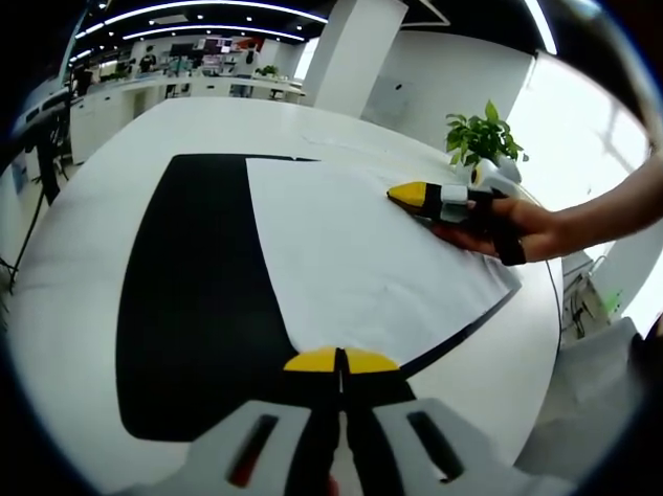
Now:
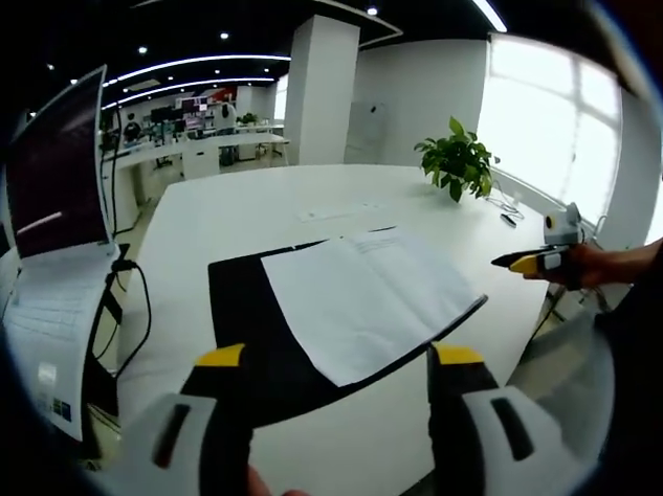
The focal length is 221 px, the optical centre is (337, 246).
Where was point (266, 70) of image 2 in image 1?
[299, 28]
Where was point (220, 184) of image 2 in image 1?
[222, 103]
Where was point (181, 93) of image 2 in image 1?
[207, 35]
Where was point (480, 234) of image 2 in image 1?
hidden
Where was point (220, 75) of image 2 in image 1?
[251, 24]
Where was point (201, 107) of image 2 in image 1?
[224, 49]
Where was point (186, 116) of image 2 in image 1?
[206, 57]
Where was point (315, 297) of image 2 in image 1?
[311, 215]
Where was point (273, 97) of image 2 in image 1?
[298, 57]
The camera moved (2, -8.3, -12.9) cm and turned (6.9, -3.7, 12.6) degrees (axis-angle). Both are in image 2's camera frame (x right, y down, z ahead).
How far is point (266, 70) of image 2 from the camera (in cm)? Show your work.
Match in image 1: (299, 28)
Lens distortion: too large to triangulate
Depth ≈ 506.8 cm
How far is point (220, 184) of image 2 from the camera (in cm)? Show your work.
Match in image 1: (222, 103)
Lens distortion: too large to triangulate
Depth ≈ 78.9 cm
